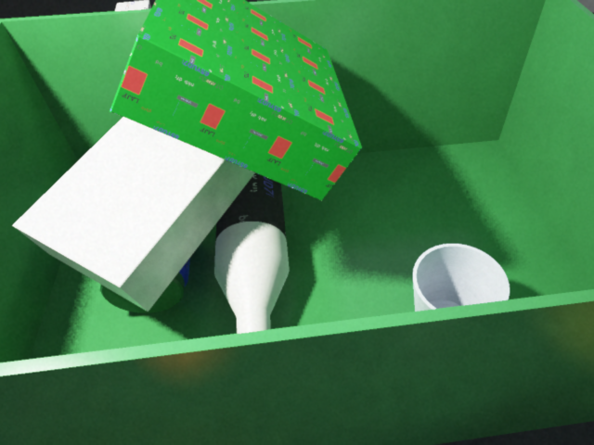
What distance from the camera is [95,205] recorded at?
406mm

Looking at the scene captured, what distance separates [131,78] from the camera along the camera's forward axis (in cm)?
29.2

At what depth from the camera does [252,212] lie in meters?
0.475

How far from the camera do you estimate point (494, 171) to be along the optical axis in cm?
60.4

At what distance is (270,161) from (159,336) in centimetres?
24.0

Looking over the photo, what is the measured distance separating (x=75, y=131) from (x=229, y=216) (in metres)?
0.254

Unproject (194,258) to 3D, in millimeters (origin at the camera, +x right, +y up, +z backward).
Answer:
(-119, -42, -537)

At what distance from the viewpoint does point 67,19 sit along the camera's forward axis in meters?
0.484

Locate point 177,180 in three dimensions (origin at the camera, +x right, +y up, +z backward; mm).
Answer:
(-105, 37, -408)

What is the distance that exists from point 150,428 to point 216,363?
0.094 meters

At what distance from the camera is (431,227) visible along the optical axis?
0.545 meters

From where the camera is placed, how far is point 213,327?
0.473m

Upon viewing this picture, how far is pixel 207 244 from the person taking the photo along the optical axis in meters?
0.550

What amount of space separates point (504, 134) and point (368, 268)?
11.97 inches

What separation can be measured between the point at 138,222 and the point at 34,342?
200mm

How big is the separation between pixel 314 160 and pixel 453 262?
0.191 metres

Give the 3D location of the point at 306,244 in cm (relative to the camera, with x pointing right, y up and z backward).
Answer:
(1.2, -2.6, -54.0)

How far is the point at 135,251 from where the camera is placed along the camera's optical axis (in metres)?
0.374
